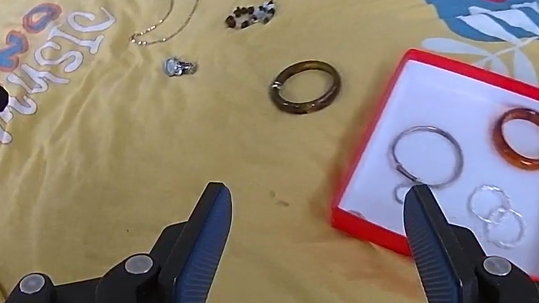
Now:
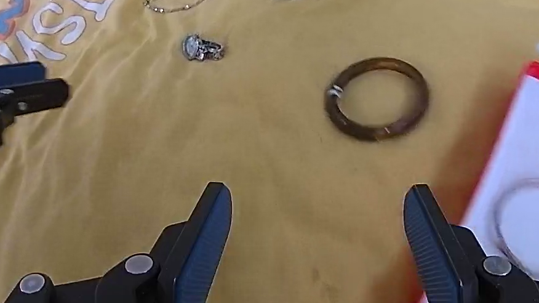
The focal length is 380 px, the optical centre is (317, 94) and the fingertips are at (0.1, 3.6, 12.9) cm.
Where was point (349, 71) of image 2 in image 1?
[285, 72]
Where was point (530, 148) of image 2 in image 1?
[414, 107]
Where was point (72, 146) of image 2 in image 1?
[88, 139]
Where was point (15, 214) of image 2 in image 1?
[43, 192]
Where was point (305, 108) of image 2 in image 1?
[256, 98]
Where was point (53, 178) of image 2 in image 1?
[76, 163]
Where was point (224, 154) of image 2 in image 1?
[203, 132]
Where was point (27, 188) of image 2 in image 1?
[53, 172]
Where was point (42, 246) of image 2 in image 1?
[70, 211]
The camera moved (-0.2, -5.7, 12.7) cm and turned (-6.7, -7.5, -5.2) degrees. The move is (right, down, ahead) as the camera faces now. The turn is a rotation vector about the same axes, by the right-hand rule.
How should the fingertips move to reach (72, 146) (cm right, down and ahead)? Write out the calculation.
In image 1: (88, 139)
Lens distortion: noticeable, but triangulation still works here
Corrected for the turn = (88, 139) rotated by (6.7, 7.5, 5.2) degrees = (151, 76)
Parallax in x = 151 - 72 = 79 px
Pixels from centre = 151 - 317 = -166 px
Depth = (focal length * move right - pixels from centre * move ahead) / parallax = (380 * (-0.2) - (-166) * 12.7) / 79 = (-76 - (-2108.2)) / 79 = 2032.2 / 79 = 25.7 cm
Right of the camera: about -19.7 cm
Down from the camera: about 4.2 cm
From the fingertips = (right, down, depth) - fingertips = (-19.7, 4.2, 25.7) - (0.1, 3.6, 12.9) = (-19.8, 0.6, 12.8) cm
Between the fingers? no
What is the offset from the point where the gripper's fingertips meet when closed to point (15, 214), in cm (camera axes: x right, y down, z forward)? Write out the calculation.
In image 1: (43, 192)
Lens distortion: too large to triangulate
Estimated depth: about 22.0 cm
Right of the camera: about -24.2 cm
Down from the camera: about 9.6 cm
From the fingertips = (right, down, depth) - fingertips = (-24.2, 9.6, 22.0) - (0.1, 3.6, 12.9) = (-24.3, 6.0, 9.1) cm
Between the fingers? no
